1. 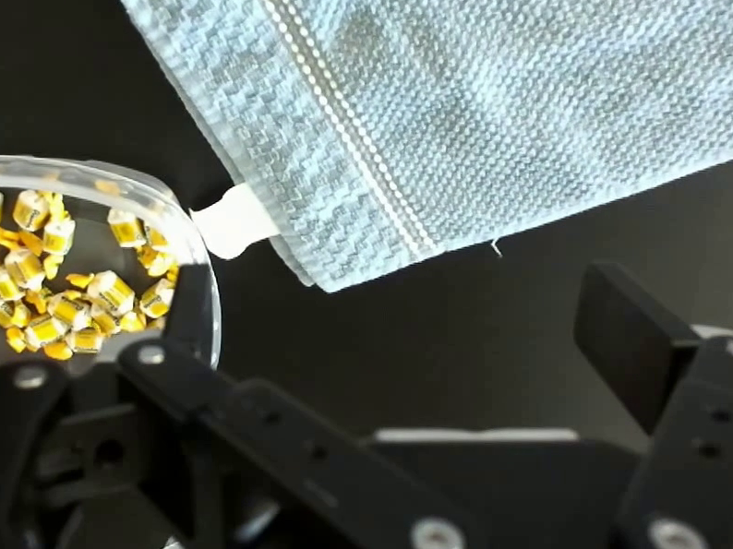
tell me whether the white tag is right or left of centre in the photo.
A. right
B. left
B
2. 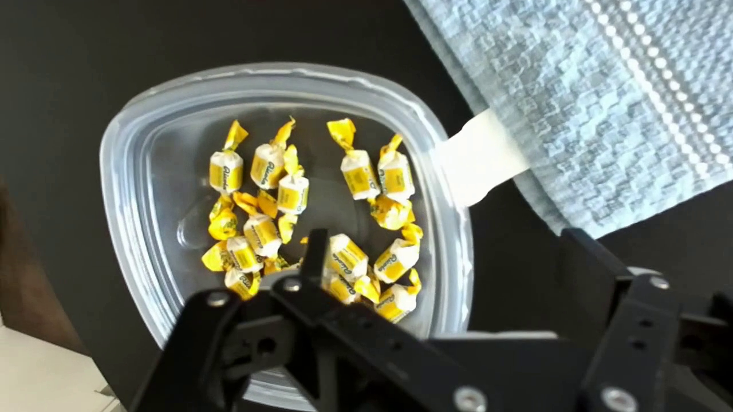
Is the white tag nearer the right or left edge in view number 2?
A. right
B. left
A
